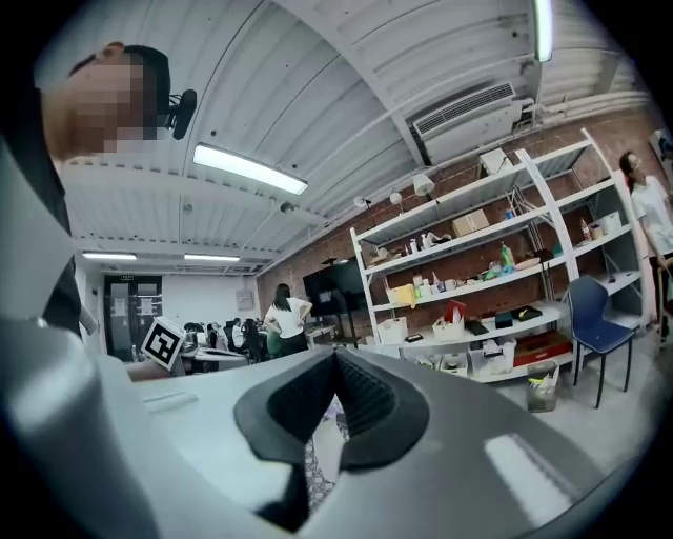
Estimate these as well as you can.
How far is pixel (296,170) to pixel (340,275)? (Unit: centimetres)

About 153.6 centimetres

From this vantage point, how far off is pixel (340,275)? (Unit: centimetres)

About 222.6 centimetres

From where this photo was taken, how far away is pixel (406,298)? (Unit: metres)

About 1.396 metres

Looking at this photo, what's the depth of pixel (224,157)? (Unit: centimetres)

About 103.6 centimetres

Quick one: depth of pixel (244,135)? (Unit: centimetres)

About 117.6 centimetres

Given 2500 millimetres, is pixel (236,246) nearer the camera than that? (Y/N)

N

